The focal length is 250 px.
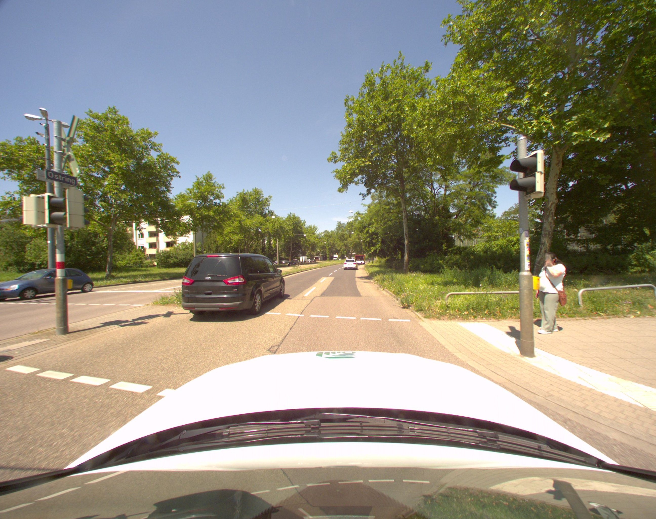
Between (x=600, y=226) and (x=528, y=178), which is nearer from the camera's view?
(x=528, y=178)

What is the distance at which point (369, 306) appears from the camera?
7470mm

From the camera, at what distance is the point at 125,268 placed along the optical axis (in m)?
39.0

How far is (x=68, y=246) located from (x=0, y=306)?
32.8 metres

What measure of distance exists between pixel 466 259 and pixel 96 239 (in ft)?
146

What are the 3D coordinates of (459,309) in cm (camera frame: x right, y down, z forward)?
(305, 122, 589)

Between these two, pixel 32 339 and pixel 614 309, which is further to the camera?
pixel 614 309

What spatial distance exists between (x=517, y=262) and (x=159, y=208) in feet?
105

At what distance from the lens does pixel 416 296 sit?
292 inches

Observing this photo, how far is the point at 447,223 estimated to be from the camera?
2240cm

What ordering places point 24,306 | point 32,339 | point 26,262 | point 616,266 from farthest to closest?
point 26,262 > point 616,266 > point 24,306 > point 32,339

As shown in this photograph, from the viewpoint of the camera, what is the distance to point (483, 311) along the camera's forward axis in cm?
574

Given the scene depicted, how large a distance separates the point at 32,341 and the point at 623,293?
42.1 ft

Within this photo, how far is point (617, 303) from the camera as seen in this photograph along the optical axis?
5592 millimetres

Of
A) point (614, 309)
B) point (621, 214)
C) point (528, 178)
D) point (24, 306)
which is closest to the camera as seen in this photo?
point (528, 178)

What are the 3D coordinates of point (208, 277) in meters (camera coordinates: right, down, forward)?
(-2.62, 0.40, 5.20)

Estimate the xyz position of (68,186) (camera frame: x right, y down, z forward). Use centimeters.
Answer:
(-546, -147, 507)

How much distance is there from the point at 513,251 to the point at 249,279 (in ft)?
58.7

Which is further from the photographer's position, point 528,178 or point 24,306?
point 24,306

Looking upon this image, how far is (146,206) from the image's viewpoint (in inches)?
840

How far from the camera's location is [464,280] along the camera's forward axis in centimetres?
970

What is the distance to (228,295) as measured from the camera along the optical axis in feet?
17.1

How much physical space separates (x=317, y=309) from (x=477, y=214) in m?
19.4
